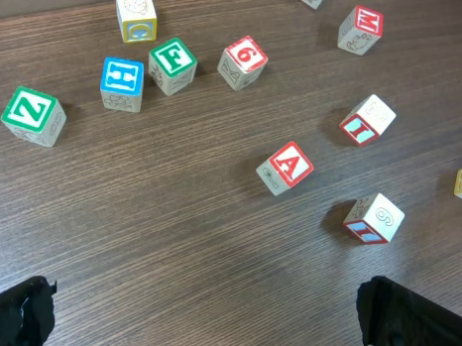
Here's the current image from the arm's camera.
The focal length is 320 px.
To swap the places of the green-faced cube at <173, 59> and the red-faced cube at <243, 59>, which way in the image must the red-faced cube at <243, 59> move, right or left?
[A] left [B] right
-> A
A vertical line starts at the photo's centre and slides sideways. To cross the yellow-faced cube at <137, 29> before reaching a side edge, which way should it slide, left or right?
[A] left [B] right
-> A
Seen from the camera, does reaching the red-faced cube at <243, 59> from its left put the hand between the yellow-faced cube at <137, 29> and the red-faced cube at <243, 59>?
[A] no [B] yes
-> B
